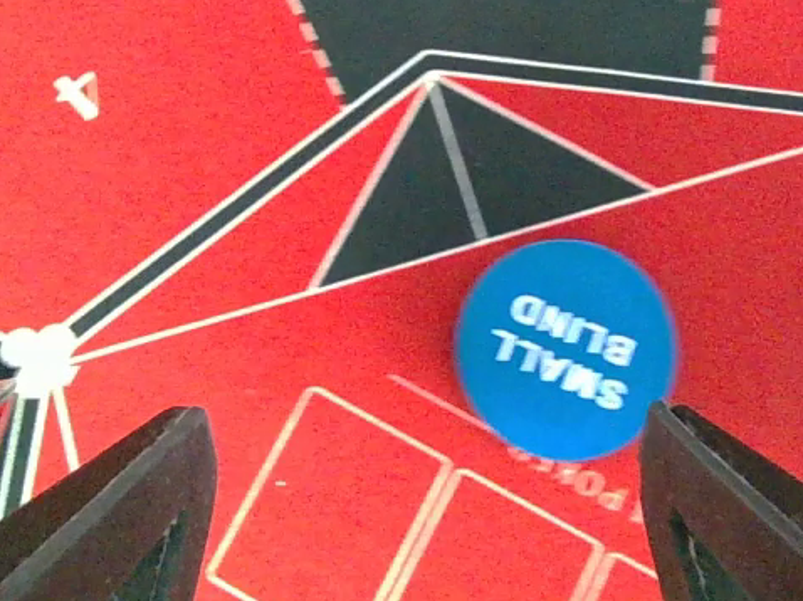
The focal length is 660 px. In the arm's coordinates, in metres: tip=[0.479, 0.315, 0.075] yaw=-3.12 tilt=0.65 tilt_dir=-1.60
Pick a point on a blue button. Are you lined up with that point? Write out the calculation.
Blue button: at (566, 338)
Going straight down, the gripper lands at: (419, 410)
Error right in the picture ~ 0.033 m
Error up in the picture ~ 0.016 m
Picture right, in the arm's axes = (cos(yaw), sin(yaw)) = (cos(-3.12), sin(-3.12)) = (-1.000, -0.022)
Picture up, in the arm's axes = (-sin(yaw), cos(yaw)) = (0.022, -1.000)
Move = error right * picture right + error up * picture up = 0.033 * (-1.000, -0.022) + 0.016 * (0.022, -1.000) = (-0.033, -0.017) m
New position = tip + move = (0.479, 0.315) + (-0.033, -0.017) = (0.446, 0.298) m
Distance to move = sqrt((-0.033)**2 + (-0.017)**2) = 0.037 m
Lined up (within 0.02 m)? 0.037 >= 0.02, so no
